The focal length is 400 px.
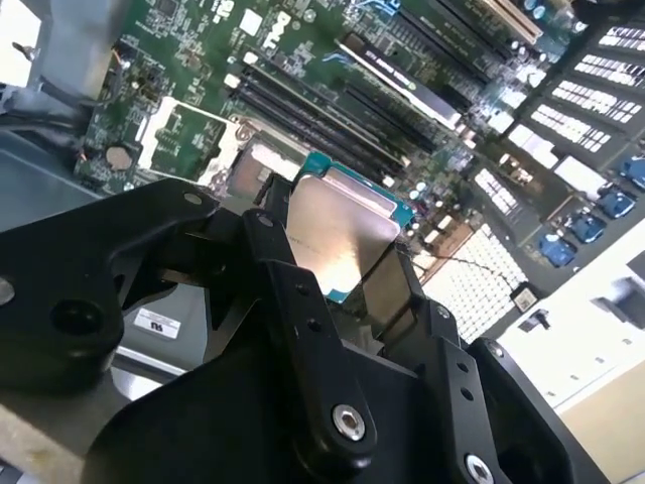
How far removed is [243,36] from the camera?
0.937 ft

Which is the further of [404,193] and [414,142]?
[404,193]

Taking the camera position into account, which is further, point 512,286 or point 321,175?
point 512,286

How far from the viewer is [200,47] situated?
0.950 feet

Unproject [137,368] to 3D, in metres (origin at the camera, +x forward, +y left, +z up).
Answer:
(0.250, 0.116, -0.080)

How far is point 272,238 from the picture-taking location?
10.4cm

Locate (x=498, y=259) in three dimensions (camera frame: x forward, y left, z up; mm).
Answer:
(293, -130, -14)

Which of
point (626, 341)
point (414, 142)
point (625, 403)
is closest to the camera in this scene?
point (414, 142)

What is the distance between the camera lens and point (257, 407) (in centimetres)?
6.7

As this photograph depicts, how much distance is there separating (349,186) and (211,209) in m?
0.051

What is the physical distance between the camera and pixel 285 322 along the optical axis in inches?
2.99

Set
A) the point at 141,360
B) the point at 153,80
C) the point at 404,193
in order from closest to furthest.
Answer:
the point at 141,360
the point at 153,80
the point at 404,193

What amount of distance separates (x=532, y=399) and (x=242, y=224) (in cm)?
8.6

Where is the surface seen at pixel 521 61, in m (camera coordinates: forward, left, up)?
(0.295, -0.149, 0.134)

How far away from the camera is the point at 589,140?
24.6 cm

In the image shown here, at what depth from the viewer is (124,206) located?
0.089m

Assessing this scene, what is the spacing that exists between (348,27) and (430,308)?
23.9 cm

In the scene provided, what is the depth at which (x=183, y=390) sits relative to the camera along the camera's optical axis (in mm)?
64

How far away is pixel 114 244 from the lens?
0.078 meters

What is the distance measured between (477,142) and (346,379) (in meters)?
0.234

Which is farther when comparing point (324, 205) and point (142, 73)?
point (142, 73)

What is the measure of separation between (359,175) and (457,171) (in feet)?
0.760

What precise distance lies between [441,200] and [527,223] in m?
0.100
